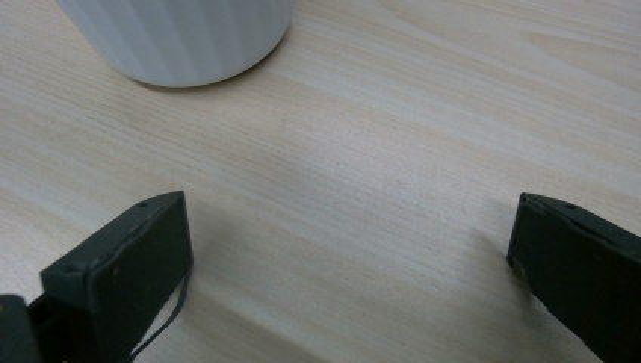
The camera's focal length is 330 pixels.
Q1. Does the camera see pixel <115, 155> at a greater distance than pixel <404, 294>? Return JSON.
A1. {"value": true}

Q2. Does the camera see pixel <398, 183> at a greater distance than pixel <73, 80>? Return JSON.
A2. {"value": false}

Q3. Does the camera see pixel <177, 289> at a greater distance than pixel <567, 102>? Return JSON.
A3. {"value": false}

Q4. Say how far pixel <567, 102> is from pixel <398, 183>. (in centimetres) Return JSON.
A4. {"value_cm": 7.8}

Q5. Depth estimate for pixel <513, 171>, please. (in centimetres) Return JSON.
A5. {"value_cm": 11.3}

